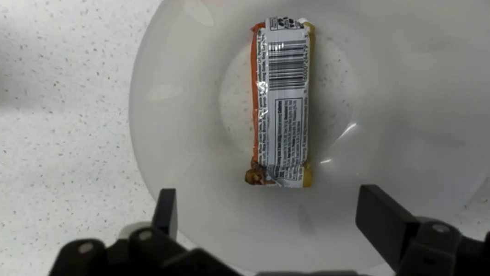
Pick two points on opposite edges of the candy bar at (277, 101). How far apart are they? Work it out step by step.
Actual size ≈ 3.8 cm
Edge pixels: (251, 100), (308, 103)
Size in the image = √((308 − 251)² + (103 − 100)²) = 57 px
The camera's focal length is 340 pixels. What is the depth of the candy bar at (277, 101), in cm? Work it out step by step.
Depth = focal length × actual size ÷ size in the image = 340 × 3.8 ÷ 57 = 22.7 cm
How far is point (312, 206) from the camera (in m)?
0.259
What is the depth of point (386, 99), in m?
0.244
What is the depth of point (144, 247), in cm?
10.5
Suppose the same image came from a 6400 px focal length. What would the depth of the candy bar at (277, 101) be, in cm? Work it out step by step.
Depth = focal length × actual size ÷ size in the image = 6400 × 3.8 ÷ 57 = 426.7 cm
